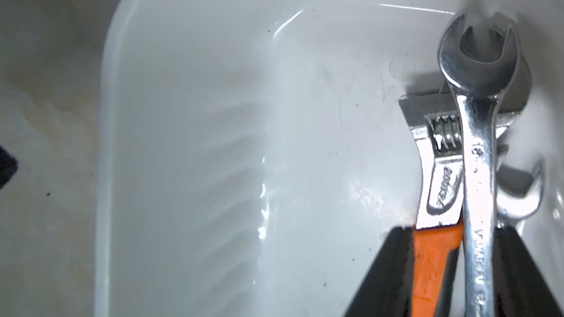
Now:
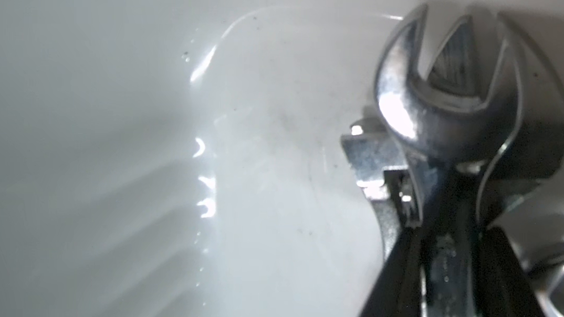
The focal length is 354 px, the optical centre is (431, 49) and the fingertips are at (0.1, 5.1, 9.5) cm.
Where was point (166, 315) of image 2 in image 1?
[235, 210]
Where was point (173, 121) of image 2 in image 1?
[252, 75]
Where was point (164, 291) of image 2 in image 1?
[237, 193]
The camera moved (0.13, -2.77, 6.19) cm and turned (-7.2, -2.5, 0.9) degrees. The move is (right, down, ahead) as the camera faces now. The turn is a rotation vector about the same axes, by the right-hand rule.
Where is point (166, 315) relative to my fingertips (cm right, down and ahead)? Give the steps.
Same point in image 1: (235, 210)
Lens distortion: small
With the camera's turn undone = (235, 210) rotated by (7.2, 2.5, -0.9) degrees = (265, 159)
Parallax in y = 159 − 315 = -156 px
Pixels from centre = 159 − 49 = 110 px
Depth = (focal length × move down − pixels from centre × move ahead) ÷ parallax = (354 × (-2.77) − 110 × 6.19) ÷ (-156) = (-980.58 − 680.9) ÷ (-156) = -1661.48 ÷ (-156) = 10.7 cm
Right of the camera ≈ -8.1 cm
Down from the camera ≈ 7.6 cm
Offset = (right, down, depth) − fingertips = (-8.1, 7.6, 10.7) − (0.1, 5.1, 9.5) = (-8.2, 2.5, 1.2) cm
Between the fingers? no
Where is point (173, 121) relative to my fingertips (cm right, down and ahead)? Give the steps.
Same point in image 1: (252, 75)
Lens distortion: small
With the camera's turn undone = (252, 75) rotated by (7.2, 2.5, -0.9) degrees = (271, 33)
Parallax in x = 271 − 173 = 98 px
Pixels from centre = 271 − 431 = -160 px
Depth = (focal length × move right − pixels from centre × move ahead) ÷ parallax = (354 × 0.13 − (-160) × 6.19) ÷ 98 = (46.02 − (-990.4)) ÷ 98 = 1036.42 ÷ 98 = 10.6 cm
Right of the camera ≈ -7.8 cm
Down from the camera ≈ 2.0 cm
Offset = (right, down, depth) − fingertips = (-7.8, 2.0, 10.6) − (0.1, 5.1, 9.5) = (-7.9, -3.1, 1.1) cm
Between the fingers? no
